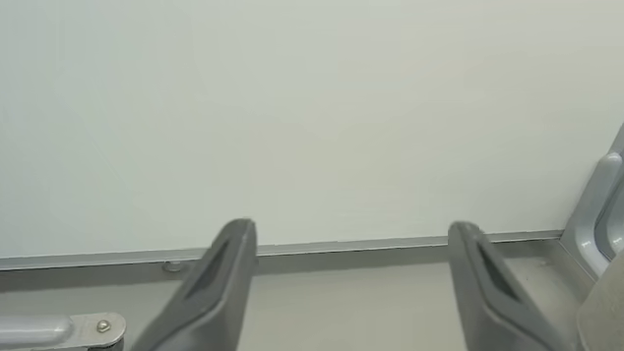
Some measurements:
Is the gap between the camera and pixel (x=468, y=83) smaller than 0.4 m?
No.
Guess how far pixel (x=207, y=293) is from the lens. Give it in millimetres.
Looks like 84 mm.
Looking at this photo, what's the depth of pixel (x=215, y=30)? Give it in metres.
Roughly 0.516 m from the viewpoint.
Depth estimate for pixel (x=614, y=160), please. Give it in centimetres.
72.4 cm, roughly.
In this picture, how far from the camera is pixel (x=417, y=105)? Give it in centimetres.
Approximately 61.5 cm.
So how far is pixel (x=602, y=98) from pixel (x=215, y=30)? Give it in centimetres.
That's roughly 54.2 cm.
